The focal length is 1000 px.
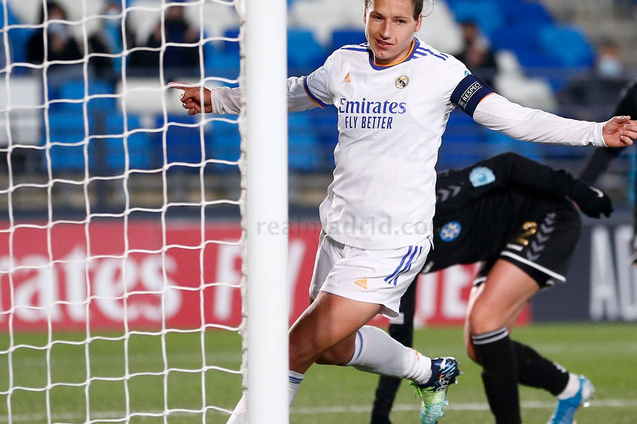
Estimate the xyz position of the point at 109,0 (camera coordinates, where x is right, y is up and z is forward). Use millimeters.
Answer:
(-2271, 2297, 10972)

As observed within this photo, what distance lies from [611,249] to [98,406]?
16.9 feet

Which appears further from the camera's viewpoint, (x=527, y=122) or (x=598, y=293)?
(x=598, y=293)

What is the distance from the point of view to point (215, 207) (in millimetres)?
9768

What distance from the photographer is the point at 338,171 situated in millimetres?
3572

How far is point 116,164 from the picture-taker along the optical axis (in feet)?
33.5

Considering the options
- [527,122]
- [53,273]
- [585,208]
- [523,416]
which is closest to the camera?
[527,122]

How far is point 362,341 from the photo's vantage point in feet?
12.0

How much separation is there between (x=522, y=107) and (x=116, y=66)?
7.17m

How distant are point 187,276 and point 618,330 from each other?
12.5 feet

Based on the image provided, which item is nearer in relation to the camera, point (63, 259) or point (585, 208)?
point (585, 208)

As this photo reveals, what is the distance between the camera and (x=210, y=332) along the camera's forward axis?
889cm

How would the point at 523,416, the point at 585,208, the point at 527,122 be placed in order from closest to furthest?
the point at 527,122, the point at 585,208, the point at 523,416

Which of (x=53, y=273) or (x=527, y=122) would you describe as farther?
(x=53, y=273)

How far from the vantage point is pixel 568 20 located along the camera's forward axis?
1347 centimetres

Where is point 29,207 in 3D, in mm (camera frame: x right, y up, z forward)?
(-2795, 47, 9757)

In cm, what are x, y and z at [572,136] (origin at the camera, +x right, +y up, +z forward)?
(82, 24, 323)

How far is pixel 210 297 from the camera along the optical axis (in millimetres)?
8686

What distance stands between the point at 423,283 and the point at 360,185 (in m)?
5.63

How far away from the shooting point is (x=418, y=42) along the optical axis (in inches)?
139

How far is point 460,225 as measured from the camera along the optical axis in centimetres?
437

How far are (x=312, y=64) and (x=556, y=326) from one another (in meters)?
4.66

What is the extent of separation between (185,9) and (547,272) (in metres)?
7.69
